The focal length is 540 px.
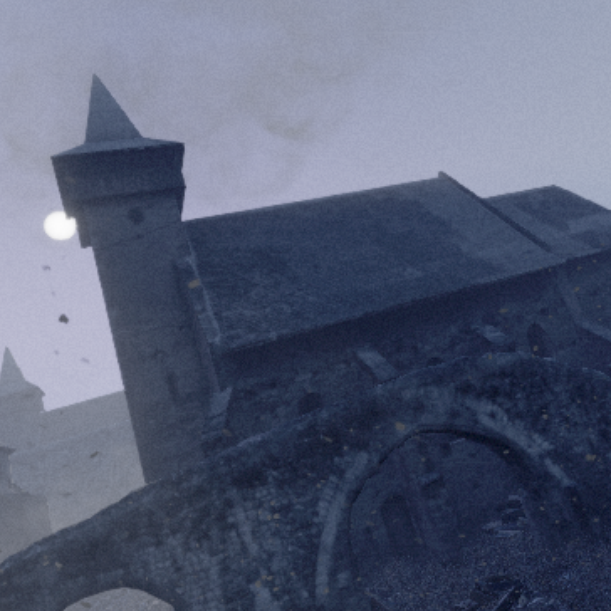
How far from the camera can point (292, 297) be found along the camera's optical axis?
57.0ft

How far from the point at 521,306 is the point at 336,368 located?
7.42 metres

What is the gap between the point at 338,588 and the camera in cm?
1074

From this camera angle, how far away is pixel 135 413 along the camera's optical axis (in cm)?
1679

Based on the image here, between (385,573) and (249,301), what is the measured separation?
8591 millimetres

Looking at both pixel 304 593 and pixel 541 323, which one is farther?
pixel 541 323

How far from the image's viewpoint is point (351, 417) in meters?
11.6

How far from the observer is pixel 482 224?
21.6 m

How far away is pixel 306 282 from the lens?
18.1m

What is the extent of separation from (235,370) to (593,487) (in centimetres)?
947

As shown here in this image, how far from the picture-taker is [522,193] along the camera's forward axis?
25468mm

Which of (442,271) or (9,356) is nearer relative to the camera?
(442,271)

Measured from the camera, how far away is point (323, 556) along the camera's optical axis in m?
10.8

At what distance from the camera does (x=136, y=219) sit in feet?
61.4

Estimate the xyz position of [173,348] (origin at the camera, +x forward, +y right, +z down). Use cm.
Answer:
(1769, -421, 133)

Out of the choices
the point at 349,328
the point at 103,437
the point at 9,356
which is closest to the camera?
the point at 349,328

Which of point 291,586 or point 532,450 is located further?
point 532,450

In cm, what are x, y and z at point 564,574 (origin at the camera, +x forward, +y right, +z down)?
(1057, 510, 525)

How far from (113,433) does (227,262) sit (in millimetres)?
26883

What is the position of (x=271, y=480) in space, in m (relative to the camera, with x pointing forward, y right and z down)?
(11.01, -0.66, 3.48)

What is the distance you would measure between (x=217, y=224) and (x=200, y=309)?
5505 mm

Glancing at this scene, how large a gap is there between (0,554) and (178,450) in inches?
391

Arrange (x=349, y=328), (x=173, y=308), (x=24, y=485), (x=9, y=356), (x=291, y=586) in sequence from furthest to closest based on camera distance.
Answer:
(x=9, y=356)
(x=24, y=485)
(x=173, y=308)
(x=349, y=328)
(x=291, y=586)
